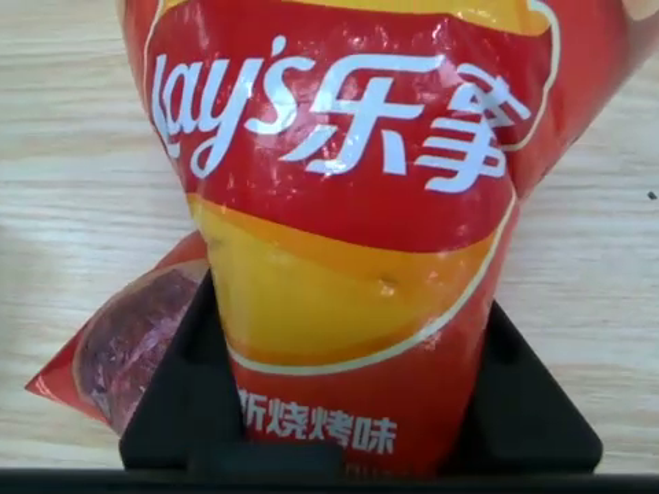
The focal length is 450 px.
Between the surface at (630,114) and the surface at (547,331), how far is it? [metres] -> Roughly 0.109 m
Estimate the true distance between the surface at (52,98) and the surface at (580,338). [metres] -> Roughly 0.272 m
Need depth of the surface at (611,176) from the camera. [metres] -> Roughly 0.204 m
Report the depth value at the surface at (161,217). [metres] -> Roughly 0.205 m
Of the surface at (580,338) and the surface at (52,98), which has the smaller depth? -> The surface at (580,338)
